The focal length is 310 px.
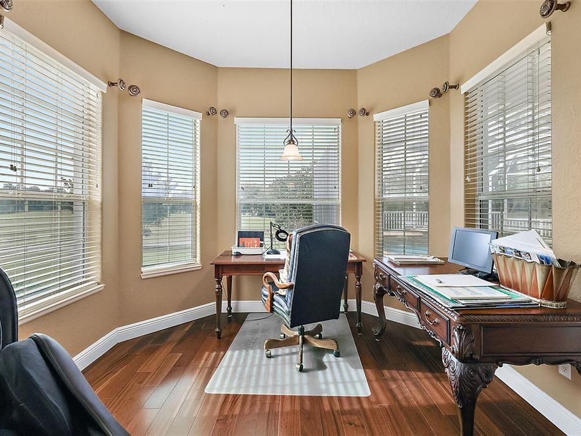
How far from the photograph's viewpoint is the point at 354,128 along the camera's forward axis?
3.63m

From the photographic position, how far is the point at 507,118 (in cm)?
213

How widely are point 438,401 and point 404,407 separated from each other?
0.79 feet

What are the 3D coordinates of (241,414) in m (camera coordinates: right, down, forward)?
(-0.29, 1.16, 1.84)

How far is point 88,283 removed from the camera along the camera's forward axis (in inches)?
102

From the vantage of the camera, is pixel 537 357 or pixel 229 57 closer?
pixel 537 357

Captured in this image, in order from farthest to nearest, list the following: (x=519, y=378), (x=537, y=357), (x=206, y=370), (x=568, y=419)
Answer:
1. (x=206, y=370)
2. (x=519, y=378)
3. (x=568, y=419)
4. (x=537, y=357)

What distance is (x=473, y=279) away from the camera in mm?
1762

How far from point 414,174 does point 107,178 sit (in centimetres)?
292

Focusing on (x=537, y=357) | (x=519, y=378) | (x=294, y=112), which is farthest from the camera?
(x=294, y=112)

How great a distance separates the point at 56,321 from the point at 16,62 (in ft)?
5.52

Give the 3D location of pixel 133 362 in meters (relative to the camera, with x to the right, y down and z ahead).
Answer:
(-1.25, 1.15, 2.50)

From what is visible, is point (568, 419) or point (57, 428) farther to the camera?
point (568, 419)

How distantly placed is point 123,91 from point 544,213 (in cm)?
350

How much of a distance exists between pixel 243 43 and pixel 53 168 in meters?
2.05

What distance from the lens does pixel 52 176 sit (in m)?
2.22

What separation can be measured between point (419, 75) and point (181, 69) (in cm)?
249

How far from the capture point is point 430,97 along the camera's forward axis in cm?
302

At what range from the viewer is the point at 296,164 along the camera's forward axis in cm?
369

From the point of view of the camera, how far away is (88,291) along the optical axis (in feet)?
8.20

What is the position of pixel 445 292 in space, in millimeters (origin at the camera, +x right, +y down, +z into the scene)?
(787, 376, 1538)

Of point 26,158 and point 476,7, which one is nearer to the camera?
point 26,158

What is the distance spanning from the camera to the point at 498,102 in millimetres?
2226
